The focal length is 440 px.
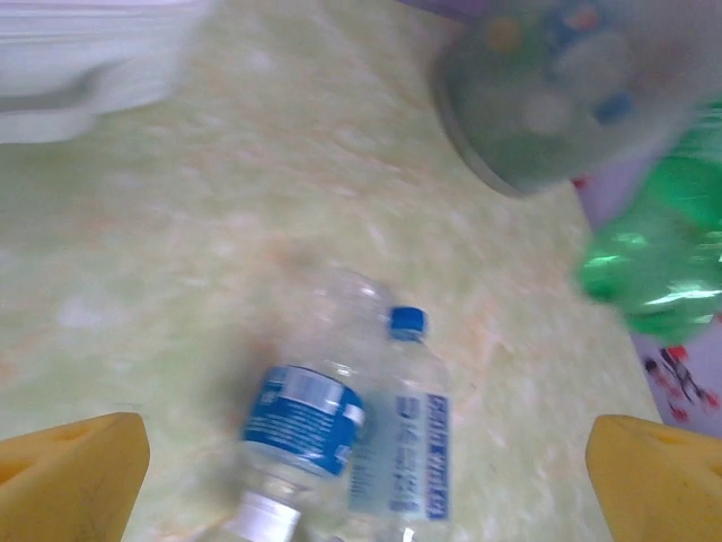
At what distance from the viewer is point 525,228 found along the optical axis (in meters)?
0.531

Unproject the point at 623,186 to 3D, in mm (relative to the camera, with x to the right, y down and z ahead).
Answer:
(389, -124, 652)

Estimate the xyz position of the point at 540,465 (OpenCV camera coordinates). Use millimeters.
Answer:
(174, 188, 424)

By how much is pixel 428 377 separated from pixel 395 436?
46 mm

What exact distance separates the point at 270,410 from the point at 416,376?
104 mm

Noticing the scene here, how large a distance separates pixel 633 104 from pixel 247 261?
35.5cm

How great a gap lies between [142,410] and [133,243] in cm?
10.0

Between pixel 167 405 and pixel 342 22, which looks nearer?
pixel 167 405

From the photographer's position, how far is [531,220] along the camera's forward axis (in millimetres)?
544

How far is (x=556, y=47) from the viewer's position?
387 mm

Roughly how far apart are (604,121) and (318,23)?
28.6 centimetres

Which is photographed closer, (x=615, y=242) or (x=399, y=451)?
(x=615, y=242)

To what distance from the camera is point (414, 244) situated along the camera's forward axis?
41.4 cm

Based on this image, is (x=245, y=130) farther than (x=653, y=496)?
Yes

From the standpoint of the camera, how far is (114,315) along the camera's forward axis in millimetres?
254

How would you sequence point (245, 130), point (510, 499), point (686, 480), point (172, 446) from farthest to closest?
1. point (510, 499)
2. point (245, 130)
3. point (172, 446)
4. point (686, 480)

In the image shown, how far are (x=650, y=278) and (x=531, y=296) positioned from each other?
31.3 cm

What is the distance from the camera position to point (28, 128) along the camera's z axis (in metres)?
0.218

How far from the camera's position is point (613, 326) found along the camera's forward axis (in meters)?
0.581

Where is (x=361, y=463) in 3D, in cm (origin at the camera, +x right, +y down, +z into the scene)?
(0.0, 12.5, 28.8)

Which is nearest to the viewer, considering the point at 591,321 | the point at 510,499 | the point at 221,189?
the point at 221,189

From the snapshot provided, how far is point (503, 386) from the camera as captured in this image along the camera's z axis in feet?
1.398

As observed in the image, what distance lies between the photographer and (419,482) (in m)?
0.270
